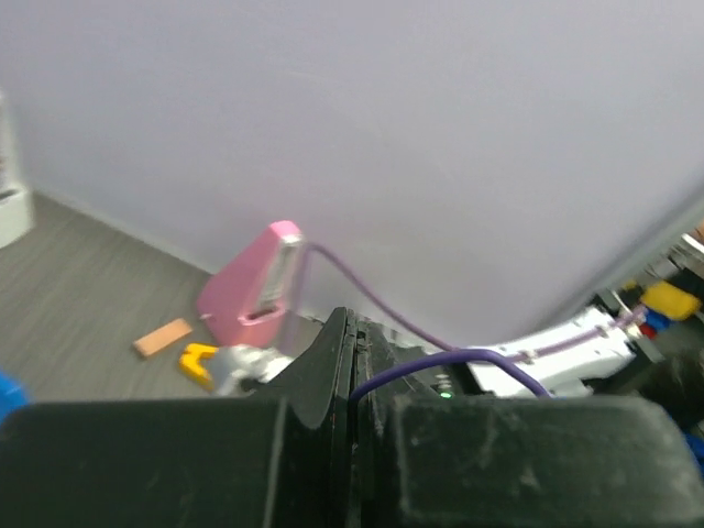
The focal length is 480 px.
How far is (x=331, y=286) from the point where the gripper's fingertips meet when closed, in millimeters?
694

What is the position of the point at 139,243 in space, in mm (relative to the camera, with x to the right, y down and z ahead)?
(-327, -31, 736)

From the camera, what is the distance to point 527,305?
0.83 meters

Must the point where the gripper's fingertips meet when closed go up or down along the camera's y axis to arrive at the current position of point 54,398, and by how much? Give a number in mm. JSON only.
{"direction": "down", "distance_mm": 130}

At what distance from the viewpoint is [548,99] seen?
2.018ft

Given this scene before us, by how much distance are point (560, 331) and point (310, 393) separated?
0.48 meters

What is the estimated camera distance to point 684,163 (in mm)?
649

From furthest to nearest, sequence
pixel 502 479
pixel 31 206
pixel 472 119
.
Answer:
pixel 31 206
pixel 472 119
pixel 502 479

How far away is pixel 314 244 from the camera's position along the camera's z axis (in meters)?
0.79

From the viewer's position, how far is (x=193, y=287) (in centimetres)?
73.3

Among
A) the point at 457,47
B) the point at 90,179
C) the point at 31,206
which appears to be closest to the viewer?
the point at 457,47

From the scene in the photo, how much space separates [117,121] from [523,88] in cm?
56.5

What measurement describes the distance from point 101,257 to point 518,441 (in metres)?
0.75

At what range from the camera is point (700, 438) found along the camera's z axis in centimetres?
300.0

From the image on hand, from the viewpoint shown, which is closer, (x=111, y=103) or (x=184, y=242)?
(x=111, y=103)

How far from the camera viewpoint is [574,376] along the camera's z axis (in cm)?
49.3

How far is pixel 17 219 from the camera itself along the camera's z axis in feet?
2.03

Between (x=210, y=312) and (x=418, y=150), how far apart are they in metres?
0.38

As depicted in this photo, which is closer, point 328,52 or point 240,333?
point 328,52

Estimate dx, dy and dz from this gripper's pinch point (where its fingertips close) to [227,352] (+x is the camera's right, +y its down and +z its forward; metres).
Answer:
(-0.092, 0.046, 0.203)

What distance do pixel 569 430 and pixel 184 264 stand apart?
774 mm

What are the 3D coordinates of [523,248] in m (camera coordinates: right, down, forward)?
(0.276, -0.026, 0.759)

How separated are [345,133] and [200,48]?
21.6 cm

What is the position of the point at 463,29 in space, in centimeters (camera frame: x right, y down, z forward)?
(13.6, -28.6, 57.3)

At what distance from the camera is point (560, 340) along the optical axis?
0.49m

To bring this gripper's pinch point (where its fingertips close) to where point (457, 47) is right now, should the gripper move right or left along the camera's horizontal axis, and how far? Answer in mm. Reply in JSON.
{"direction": "right", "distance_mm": 131}
